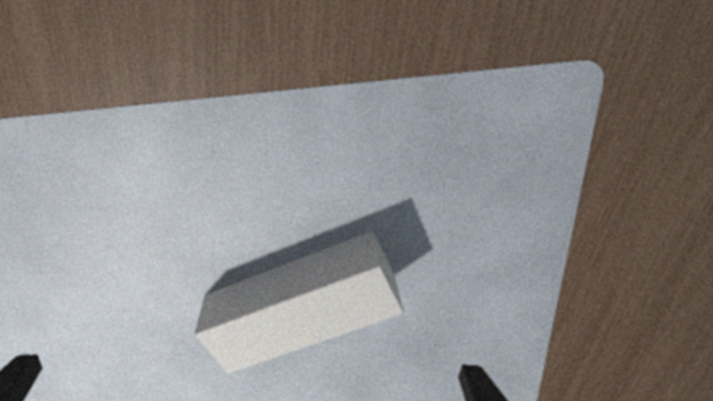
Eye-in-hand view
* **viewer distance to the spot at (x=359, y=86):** 21 centimeters
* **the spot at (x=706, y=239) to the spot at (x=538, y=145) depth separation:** 4 centimeters
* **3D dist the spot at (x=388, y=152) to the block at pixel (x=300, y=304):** 9 centimeters
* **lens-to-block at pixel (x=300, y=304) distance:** 24 centimeters
